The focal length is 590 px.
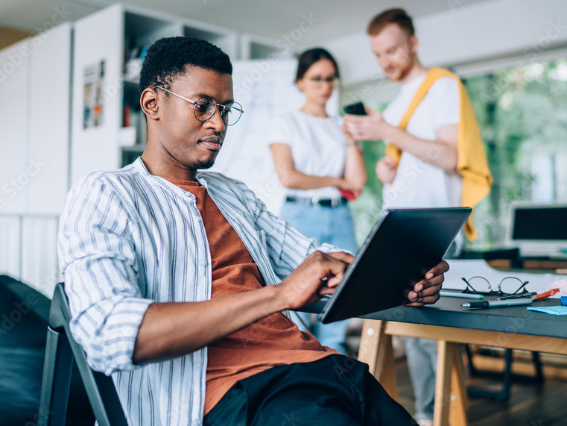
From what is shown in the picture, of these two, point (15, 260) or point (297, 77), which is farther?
point (15, 260)

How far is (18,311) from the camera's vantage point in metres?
2.41

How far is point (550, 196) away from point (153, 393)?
4.51 m

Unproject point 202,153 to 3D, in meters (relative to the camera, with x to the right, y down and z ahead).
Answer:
(-0.17, -0.12, 1.22)

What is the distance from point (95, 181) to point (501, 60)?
4.22 metres

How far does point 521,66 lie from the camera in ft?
15.1

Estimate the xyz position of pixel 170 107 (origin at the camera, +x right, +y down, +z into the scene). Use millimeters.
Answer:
(-226, -213, 1195)

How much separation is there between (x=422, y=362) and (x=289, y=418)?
144 cm

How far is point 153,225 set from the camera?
109 centimetres

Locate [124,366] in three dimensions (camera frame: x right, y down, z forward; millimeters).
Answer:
(-230, 222, 869)

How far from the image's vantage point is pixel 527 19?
4.21m

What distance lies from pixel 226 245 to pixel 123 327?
38 centimetres

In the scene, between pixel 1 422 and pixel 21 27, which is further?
pixel 21 27

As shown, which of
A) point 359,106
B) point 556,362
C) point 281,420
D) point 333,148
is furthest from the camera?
point 556,362

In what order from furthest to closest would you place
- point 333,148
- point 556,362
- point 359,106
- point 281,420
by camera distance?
point 556,362 → point 333,148 → point 359,106 → point 281,420

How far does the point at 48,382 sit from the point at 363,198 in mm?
4717

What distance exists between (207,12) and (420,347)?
358 cm

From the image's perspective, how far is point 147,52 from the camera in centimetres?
129

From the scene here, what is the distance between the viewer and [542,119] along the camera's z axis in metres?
4.80

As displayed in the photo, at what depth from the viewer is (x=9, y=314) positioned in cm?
238

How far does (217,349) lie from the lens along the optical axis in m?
1.06

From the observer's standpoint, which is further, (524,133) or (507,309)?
(524,133)

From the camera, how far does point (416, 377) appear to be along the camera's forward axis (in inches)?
88.4
